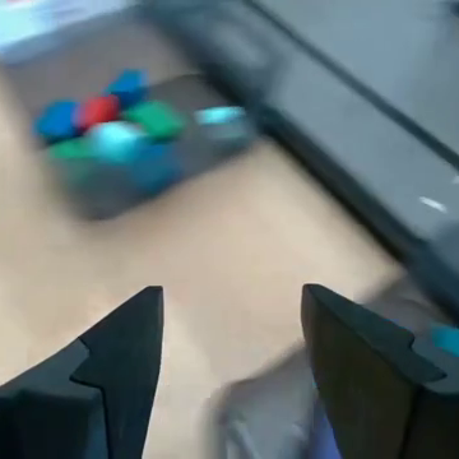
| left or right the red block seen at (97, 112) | left |
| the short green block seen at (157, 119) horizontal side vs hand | left |
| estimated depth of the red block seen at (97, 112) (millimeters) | 342 |
